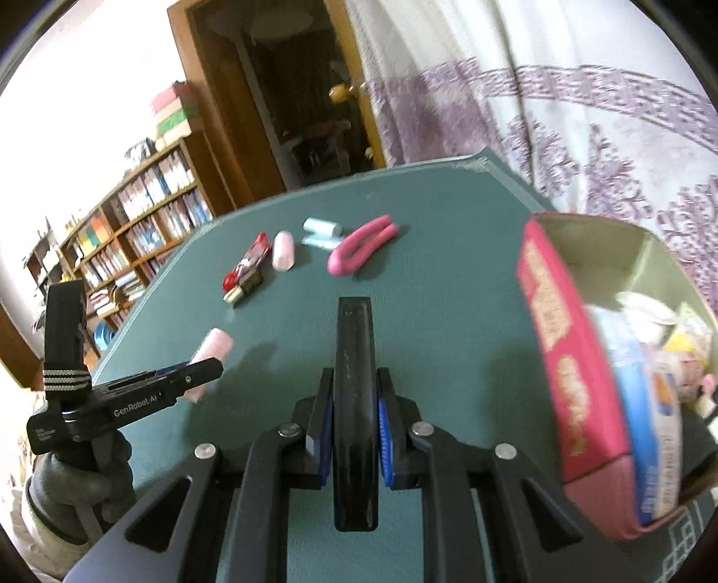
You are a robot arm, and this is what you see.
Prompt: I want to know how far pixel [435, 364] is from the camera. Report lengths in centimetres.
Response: 19.7

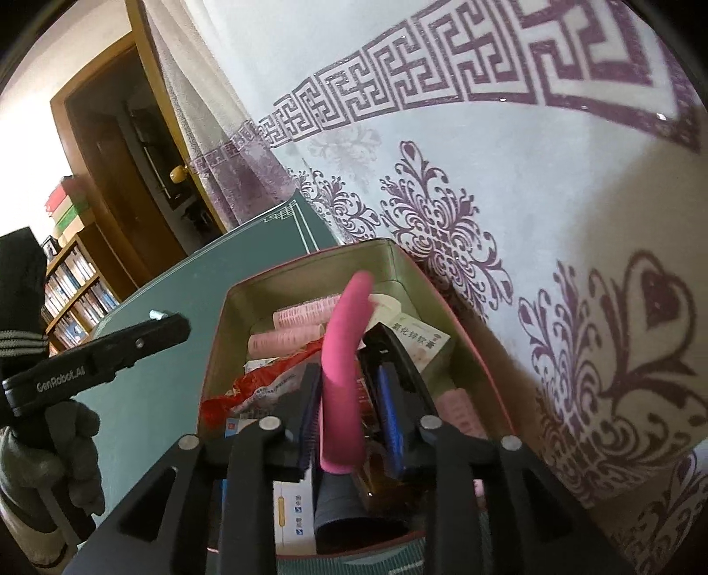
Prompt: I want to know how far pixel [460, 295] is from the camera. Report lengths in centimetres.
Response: 19.8

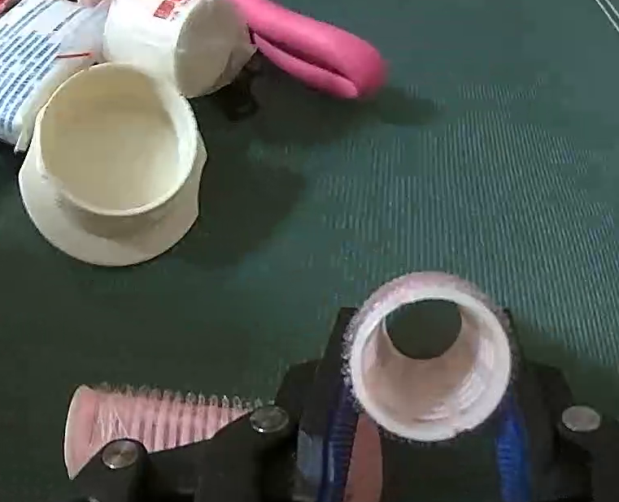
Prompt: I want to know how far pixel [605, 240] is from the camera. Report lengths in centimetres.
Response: 17.7

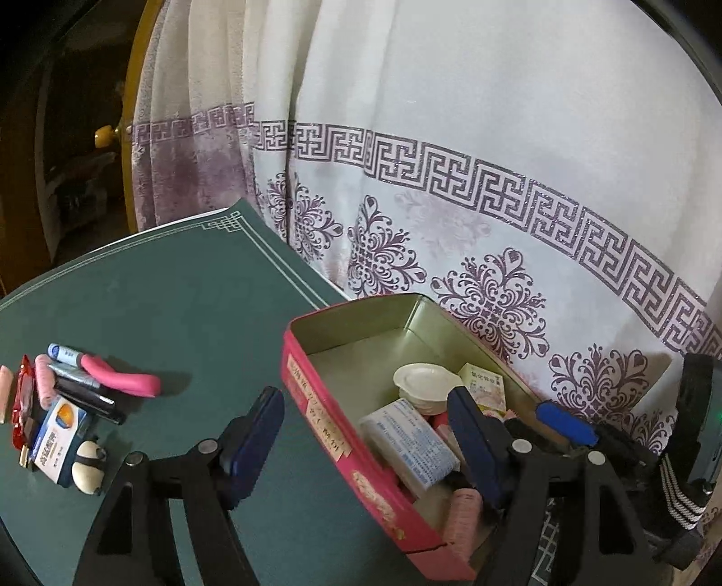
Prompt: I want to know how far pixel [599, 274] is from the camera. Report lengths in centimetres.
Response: 17.2

